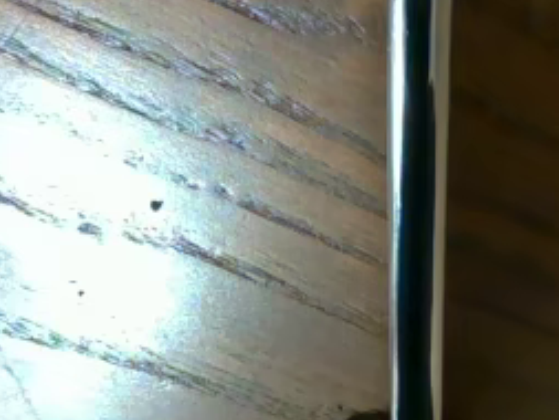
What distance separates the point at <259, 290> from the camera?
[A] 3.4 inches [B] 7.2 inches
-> [A] 3.4 inches
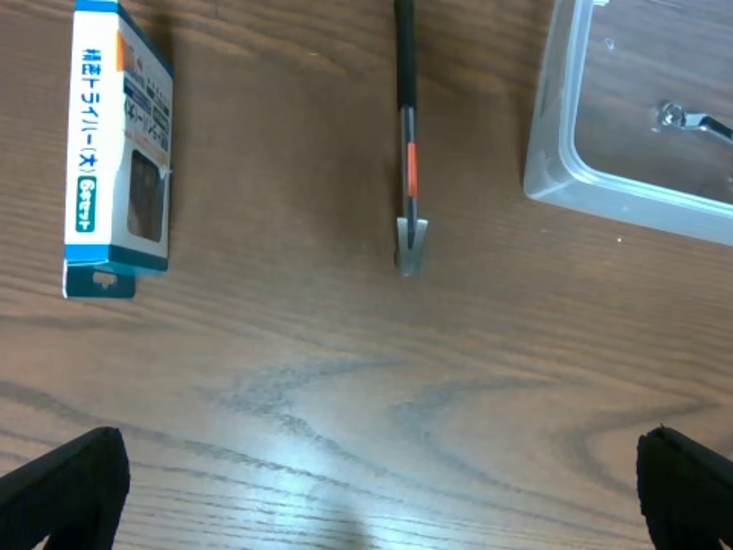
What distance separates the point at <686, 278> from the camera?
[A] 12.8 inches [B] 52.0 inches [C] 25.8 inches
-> [A] 12.8 inches
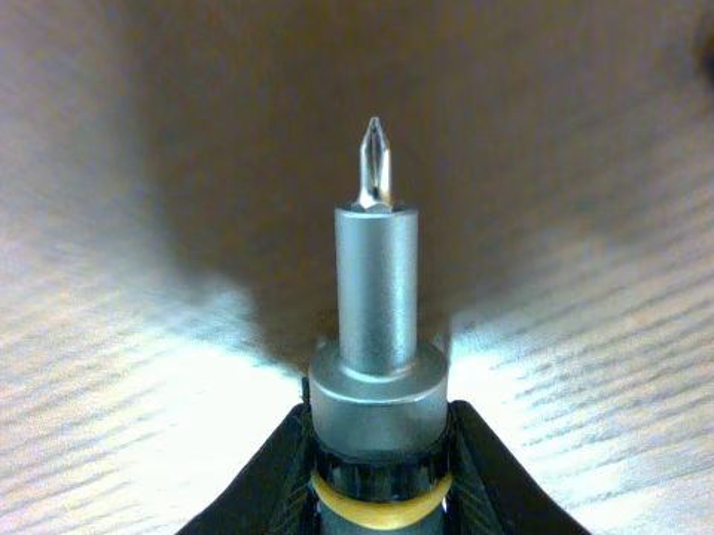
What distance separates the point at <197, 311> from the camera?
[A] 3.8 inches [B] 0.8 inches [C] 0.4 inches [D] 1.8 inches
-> [A] 3.8 inches
